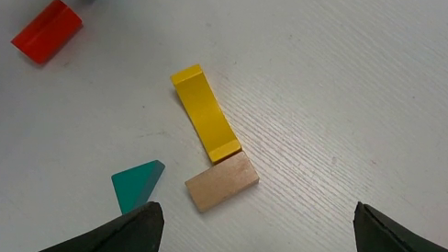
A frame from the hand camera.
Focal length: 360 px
where is the yellow block @ (220, 143) relative to the teal triangle @ (135, 184) in camera left/right, up/down, forward/back terms? Report lengths in millimetres. Roughly is fine. Positive means right and down and forward. Format: JSON

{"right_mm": 60, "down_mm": -31, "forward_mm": 9}

Without touching the camera, which way should the red block @ (53, 28) be moved sideways so that it's centred horizontally in the frame? Format: JSON

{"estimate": "right"}

To reach the yellow block @ (220, 143), which vertical direction in the picture must the red block @ (53, 28) travel? Format: JSON

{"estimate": "down"}

